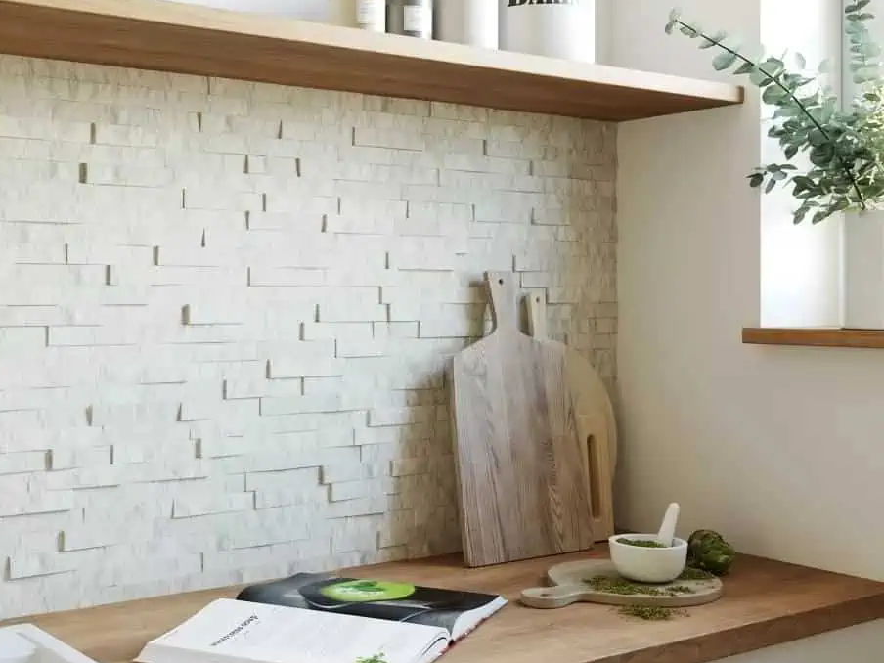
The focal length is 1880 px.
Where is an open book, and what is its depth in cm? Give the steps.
Pixel: (322, 635)
Edges: (142, 649), (505, 601)
Apparent size = sqrt((505 - 142)^2 + (649 - 601)^2) = 366 px
Actual size: about 41.9 cm
Distance = focal length * actual size / apparent size = 1880 * 41.9 / 366 = 215.2 cm
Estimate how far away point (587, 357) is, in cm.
281.9
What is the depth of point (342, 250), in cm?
256.7
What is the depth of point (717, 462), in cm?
271.9
